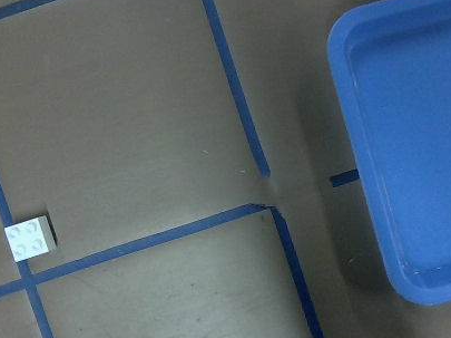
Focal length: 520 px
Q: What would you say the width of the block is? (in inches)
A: about 1.6 inches
